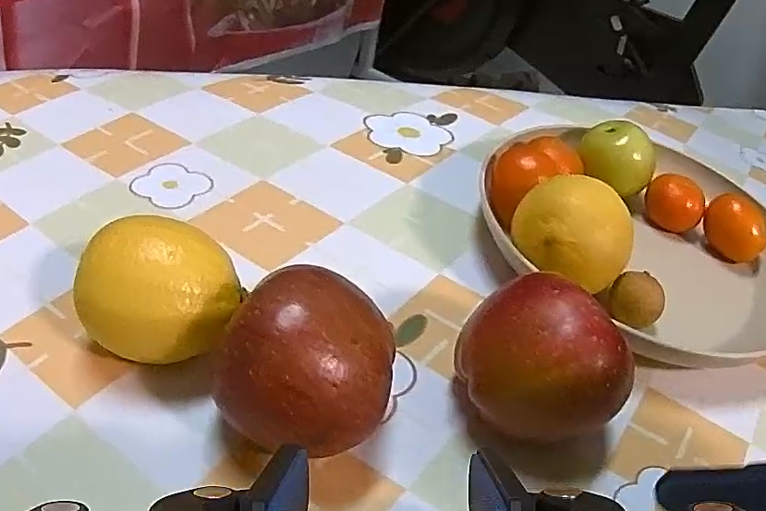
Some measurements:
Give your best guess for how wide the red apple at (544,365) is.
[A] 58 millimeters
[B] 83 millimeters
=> [A] 58 millimeters
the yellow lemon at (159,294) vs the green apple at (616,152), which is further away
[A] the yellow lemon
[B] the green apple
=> [B] the green apple
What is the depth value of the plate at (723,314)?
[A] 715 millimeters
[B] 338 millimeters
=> [B] 338 millimeters
